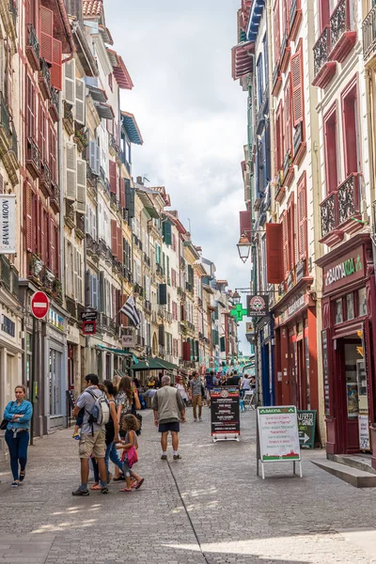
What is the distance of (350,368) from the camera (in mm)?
18125

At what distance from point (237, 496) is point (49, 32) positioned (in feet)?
72.6

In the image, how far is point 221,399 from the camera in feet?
80.4

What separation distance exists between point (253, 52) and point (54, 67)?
30.2 feet

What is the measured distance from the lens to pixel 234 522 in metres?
10.8

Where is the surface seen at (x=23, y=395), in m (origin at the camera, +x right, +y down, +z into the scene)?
(-2.67, 1.85, 15.97)

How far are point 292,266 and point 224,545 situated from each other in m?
16.4

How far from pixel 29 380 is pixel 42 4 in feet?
41.8

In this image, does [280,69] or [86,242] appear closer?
[280,69]

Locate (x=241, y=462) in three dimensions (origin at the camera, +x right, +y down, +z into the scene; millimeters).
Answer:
(1004, 3404, 18531)

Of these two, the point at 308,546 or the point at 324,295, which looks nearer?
the point at 308,546

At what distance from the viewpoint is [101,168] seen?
44.9 meters

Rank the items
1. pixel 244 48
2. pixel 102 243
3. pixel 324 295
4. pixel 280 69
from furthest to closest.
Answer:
1. pixel 102 243
2. pixel 244 48
3. pixel 280 69
4. pixel 324 295

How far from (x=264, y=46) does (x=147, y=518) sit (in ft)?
78.6

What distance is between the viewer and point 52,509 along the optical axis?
12.3 m

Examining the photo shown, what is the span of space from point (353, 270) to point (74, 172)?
22027mm

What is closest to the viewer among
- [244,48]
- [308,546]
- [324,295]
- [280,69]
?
[308,546]

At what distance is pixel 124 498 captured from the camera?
43.8ft

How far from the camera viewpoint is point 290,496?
1286 cm

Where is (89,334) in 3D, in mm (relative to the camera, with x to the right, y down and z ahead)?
(-3784, 2010, 37750)

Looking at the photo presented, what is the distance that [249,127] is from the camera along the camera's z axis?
4381 centimetres

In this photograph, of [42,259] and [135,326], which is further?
[135,326]

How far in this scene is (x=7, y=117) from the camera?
78.9ft
